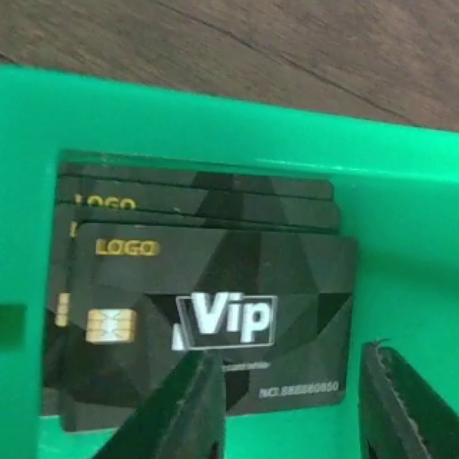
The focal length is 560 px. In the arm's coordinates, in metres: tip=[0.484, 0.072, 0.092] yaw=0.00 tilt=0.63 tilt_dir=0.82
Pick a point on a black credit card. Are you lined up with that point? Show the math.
Black credit card: at (158, 293)
Where the gripper would land, going straight down: (187, 307)
Gap right in the picture ≈ -0.008 m
Gap up in the picture ≈ 0.005 m
Picture right, in the arm's axes = (cos(yaw), sin(yaw)) = (cos(0.00), sin(0.00)) = (1.000, 0.000)
Picture up, in the arm's axes = (-sin(yaw), cos(yaw)) = (0.000, 1.000)
Move = gap right · picture right + gap up · picture up = -0.008 · (1.000, 0.000) + 0.005 · (0.000, 1.000) = (-0.008, 0.005) m
Target = tip + move = (0.484, 0.072) + (-0.008, 0.005) = (0.476, 0.077) m
Distance to move = √((-0.008)² + 0.005²) = 0.009 m
Lined up (within 0.02 m)? 0.009 < 0.02, so yes
